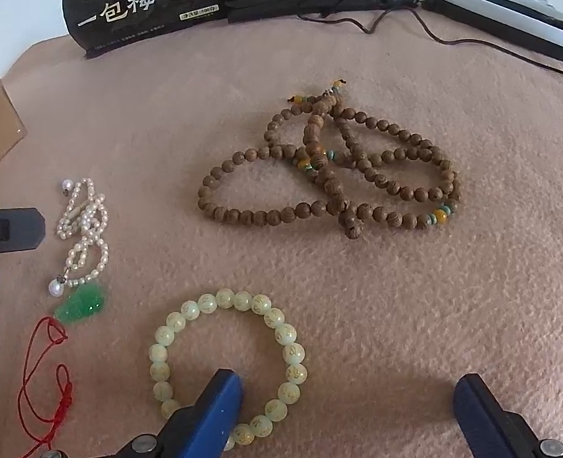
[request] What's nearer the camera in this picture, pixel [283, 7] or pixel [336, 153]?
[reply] pixel [336, 153]
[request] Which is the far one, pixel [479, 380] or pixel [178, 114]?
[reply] pixel [178, 114]
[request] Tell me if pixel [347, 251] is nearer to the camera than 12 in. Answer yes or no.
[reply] yes
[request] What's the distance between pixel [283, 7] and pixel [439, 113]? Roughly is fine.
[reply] approximately 9 in
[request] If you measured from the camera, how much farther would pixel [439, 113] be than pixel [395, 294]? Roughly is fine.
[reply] approximately 3 in
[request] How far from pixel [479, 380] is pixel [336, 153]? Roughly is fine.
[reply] approximately 5 in
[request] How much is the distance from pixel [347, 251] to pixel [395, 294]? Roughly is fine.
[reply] approximately 1 in
